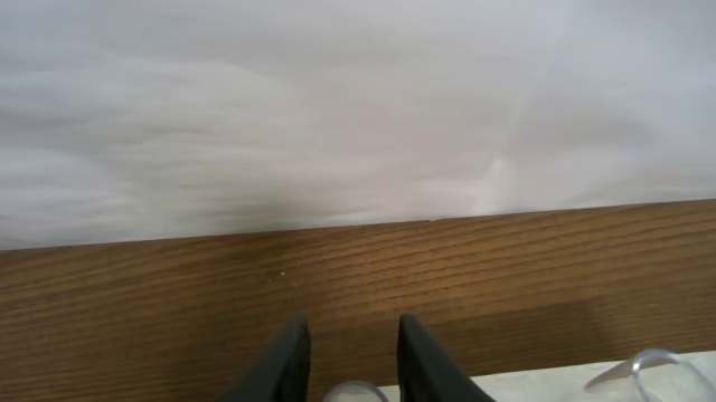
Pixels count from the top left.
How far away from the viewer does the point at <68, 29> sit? ~6.1 inches.
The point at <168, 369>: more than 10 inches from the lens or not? No.
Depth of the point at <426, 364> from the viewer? ~2.9 inches.
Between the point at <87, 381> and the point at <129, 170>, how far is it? ~4.7 inches.
